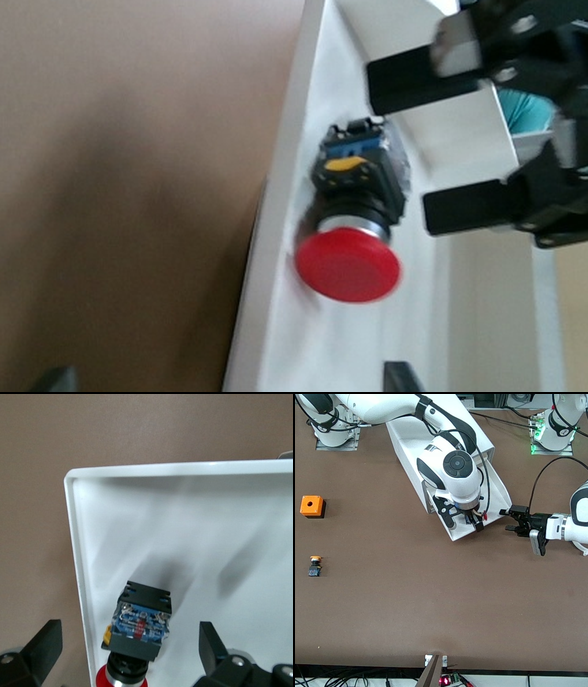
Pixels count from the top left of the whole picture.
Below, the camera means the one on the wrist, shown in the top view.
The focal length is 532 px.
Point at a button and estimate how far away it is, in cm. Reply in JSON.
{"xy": [346, 268], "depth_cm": 20.1}
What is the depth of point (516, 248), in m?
0.356
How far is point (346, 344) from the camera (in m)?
0.251
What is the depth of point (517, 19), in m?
0.170
